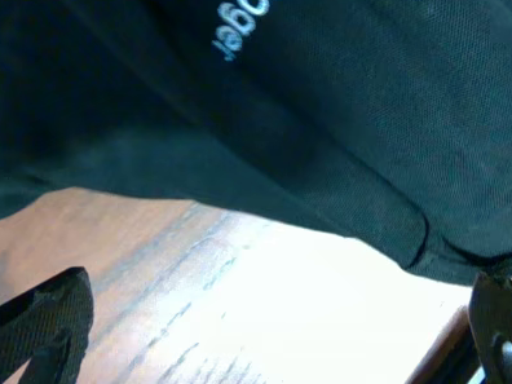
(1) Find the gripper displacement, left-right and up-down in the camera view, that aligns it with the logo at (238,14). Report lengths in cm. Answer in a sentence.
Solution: Depth aside, aligning with the logo at (238,14) needs a move of 1.4 centimetres left and 5.4 centimetres up.
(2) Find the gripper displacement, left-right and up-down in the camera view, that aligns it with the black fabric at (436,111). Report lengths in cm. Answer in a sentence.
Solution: Depth aside, aligning with the black fabric at (436,111) needs a move of 5.5 centimetres right and 2.2 centimetres up.
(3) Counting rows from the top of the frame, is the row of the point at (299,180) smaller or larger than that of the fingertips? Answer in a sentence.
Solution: The row number is smaller for the point at (299,180).
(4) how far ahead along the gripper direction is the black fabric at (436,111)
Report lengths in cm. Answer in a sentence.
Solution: The axial distance from the jaws to the black fabric at (436,111) is 6.8 centimetres.
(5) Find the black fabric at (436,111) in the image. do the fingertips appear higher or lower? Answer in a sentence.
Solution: In the image, the fingertips appear lower than the black fabric at (436,111).
